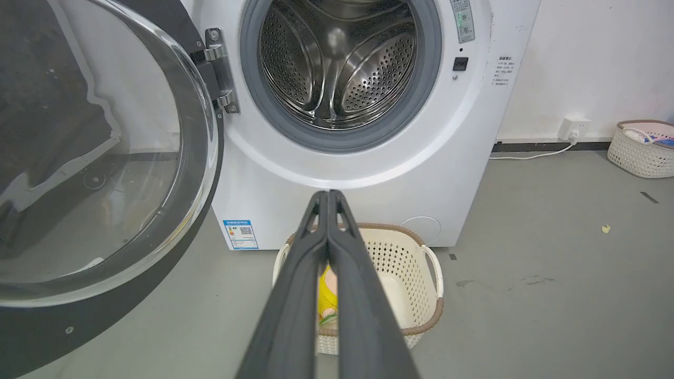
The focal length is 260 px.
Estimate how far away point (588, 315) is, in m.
0.54
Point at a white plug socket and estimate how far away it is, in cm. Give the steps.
Pixel: (574, 127)
Edges: (559, 128), (587, 130)
Apparent size = √((587 − 559)² + (130 − 128)²) = 28 px
Actual size ≈ 10.6 cm
Distance from the camera = focal length × actual size / apparent size = 260 × 10.6 / 28 = 98.4 cm
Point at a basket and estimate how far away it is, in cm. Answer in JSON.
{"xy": [398, 251], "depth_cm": 59.7}
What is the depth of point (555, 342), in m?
0.50
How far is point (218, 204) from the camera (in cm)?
59.7
